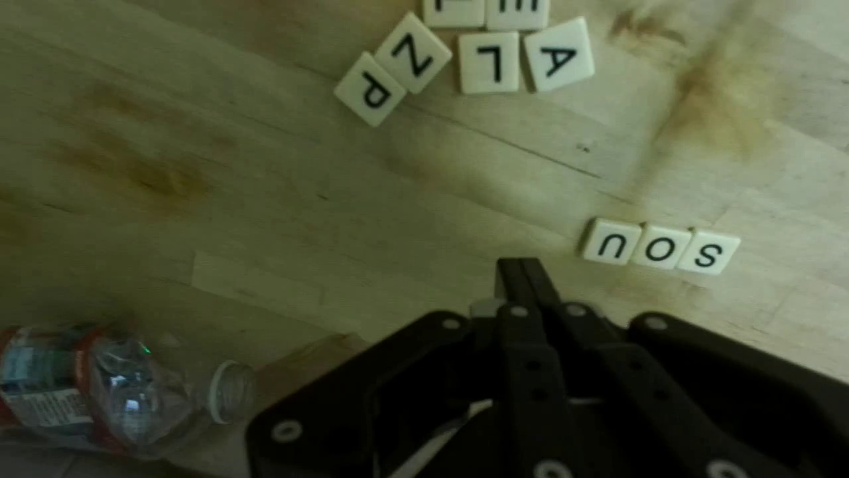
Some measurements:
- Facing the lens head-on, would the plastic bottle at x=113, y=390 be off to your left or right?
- right
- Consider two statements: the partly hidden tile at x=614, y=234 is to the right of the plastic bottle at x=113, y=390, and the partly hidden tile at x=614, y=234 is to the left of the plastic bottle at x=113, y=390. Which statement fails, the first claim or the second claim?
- the second claim
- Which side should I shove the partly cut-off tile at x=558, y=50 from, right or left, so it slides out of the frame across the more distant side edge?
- right
